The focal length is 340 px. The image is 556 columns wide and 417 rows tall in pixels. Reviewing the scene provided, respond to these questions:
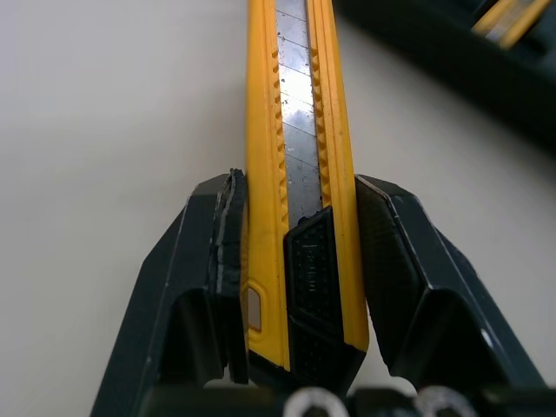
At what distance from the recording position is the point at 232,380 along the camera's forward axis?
0.07 m

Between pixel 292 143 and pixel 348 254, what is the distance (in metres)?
0.03

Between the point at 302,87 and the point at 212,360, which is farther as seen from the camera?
the point at 302,87

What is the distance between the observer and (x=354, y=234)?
3.33 inches

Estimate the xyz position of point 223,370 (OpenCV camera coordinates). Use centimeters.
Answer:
(-1.1, 3.2, 6.6)

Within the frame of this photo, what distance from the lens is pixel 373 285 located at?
0.08 meters

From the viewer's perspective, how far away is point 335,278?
3.20 inches

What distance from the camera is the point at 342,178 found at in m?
0.09

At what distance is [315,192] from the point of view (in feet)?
0.29

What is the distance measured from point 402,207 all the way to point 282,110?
0.154 ft

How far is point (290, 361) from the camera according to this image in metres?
0.08

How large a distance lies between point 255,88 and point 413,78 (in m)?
0.10

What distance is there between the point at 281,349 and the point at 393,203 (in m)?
0.04

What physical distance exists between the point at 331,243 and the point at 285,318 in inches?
0.83

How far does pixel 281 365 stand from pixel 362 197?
0.146ft

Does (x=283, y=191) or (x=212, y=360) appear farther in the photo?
(x=283, y=191)

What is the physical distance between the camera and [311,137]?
3.76 inches

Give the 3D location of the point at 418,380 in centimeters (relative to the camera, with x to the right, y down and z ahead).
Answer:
(2.8, 3.4, 6.7)

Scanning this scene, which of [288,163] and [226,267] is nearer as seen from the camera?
[226,267]

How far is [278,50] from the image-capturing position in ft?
0.35

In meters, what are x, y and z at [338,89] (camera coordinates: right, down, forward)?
(0.018, -0.036, 0.101)
